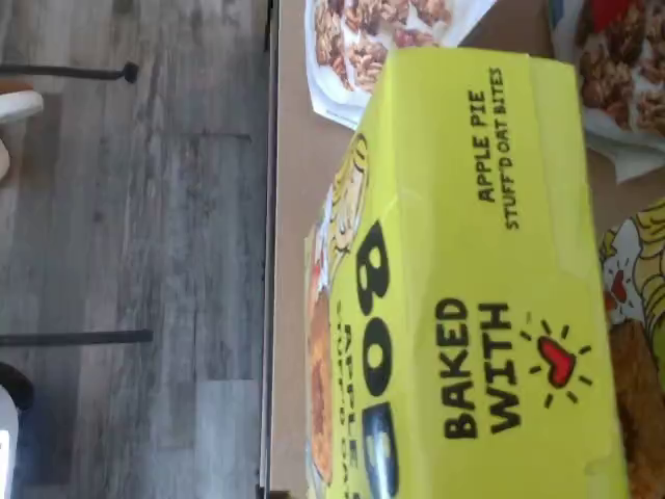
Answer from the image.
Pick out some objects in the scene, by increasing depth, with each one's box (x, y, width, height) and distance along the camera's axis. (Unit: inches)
yellow snack box: [304, 49, 324, 450], 5.2 in
white granola bag: [304, 0, 192, 129], 10.4 in
white granola bag: [549, 0, 116, 181], 11.3 in
black metal chair: [0, 62, 154, 349], 32.2 in
white shoe: [0, 90, 44, 34], 35.0 in
white shoe: [0, 140, 10, 40], 39.8 in

